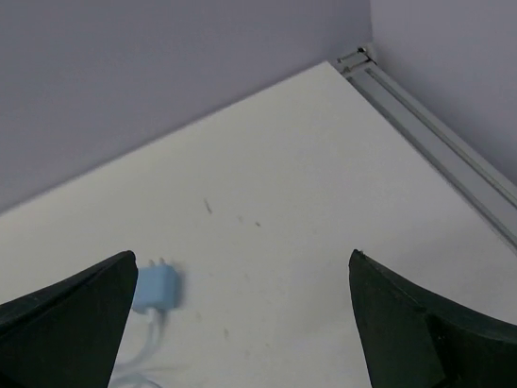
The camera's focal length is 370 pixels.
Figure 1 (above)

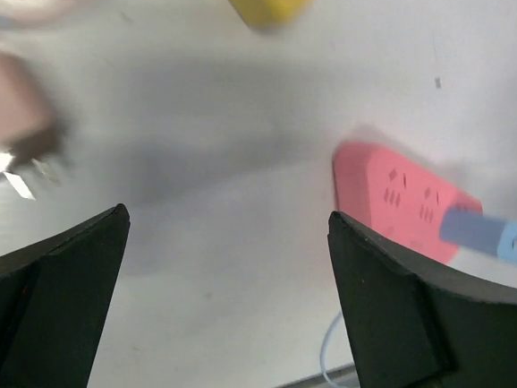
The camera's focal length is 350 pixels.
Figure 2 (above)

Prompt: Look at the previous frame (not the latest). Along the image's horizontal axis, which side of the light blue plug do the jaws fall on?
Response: Right

